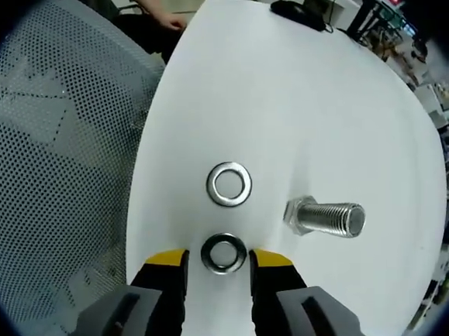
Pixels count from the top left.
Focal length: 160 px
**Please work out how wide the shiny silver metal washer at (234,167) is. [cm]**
3.7 centimeters.

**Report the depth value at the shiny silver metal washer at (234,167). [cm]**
13.5 centimeters.

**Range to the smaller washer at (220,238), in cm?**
12.6 centimeters.

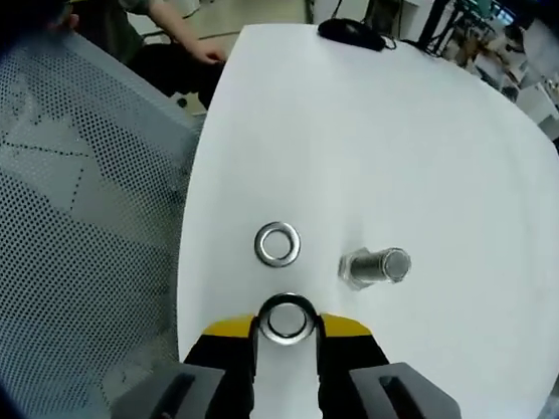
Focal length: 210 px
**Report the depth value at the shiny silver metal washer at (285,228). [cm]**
17.5 centimeters.

